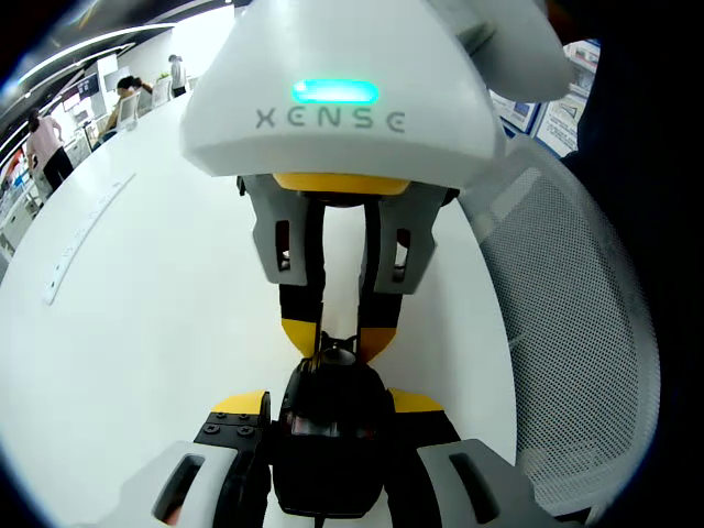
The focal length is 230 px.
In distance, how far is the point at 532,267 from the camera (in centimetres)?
20.6

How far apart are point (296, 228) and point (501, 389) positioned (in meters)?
0.214

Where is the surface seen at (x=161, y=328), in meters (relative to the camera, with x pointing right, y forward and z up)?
(-0.153, 0.156, -0.043)

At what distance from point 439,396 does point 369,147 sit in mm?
182

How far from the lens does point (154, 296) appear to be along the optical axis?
0.559ft

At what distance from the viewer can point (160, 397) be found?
0.407ft

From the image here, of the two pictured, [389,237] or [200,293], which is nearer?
[389,237]

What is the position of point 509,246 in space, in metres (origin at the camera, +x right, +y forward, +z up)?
(0.224, 0.244, 0.042)

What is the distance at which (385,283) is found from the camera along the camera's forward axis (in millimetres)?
116

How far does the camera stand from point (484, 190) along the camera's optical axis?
28.0 cm

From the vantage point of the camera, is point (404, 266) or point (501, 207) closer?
point (404, 266)

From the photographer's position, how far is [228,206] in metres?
0.245

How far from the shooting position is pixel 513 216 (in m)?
0.243

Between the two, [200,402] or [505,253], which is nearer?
[200,402]

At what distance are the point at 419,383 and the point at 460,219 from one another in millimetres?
224

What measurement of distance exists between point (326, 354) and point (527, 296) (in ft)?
0.809

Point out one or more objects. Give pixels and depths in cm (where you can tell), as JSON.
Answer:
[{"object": "grey mesh chair", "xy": [572, 331]}, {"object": "black tape measure", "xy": [331, 446], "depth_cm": 6.7}]

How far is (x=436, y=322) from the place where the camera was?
0.190 meters
